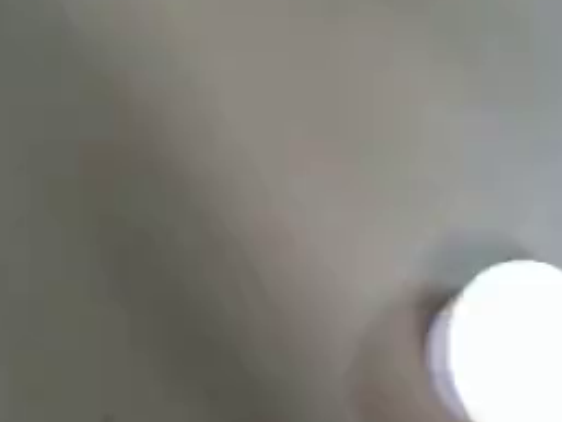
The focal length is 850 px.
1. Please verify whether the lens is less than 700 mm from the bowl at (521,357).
Yep
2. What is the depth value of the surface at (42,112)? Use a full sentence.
The distance between the camera and the surface at (42,112) comes out to 503 mm.
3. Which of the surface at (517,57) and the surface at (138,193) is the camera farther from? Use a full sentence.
Of the surface at (517,57) and the surface at (138,193), the camera is farther from the surface at (517,57).
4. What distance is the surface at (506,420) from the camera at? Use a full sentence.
The estimated depth of the surface at (506,420) from the camera is 518 mm.
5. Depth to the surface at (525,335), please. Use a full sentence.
From the viewpoint of this photo, the surface at (525,335) is 541 mm away.
